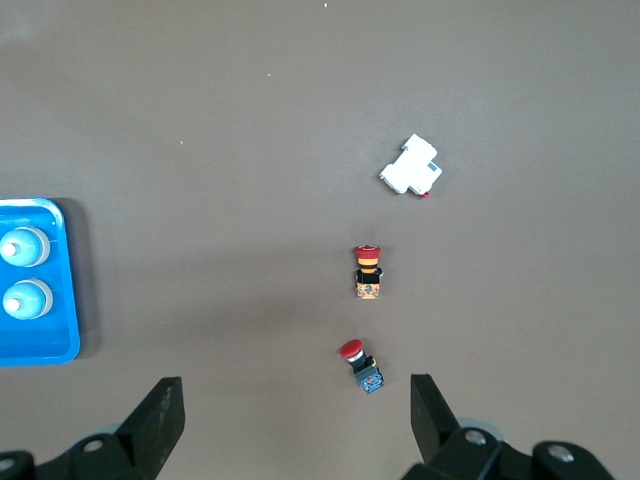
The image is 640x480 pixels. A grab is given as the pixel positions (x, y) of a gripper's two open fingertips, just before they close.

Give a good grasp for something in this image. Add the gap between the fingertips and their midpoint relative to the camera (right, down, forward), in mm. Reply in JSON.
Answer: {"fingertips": [[350, 271], [387, 270]], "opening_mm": 56, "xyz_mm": [71, 45, 594]}

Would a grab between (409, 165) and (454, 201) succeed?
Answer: No

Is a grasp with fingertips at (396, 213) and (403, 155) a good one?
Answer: No

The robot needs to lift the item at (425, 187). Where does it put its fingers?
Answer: [[402, 137], [419, 196]]

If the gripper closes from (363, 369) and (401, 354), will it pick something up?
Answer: No

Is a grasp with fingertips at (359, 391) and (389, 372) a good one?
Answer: Yes

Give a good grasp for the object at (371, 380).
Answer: [[347, 372], [379, 354]]

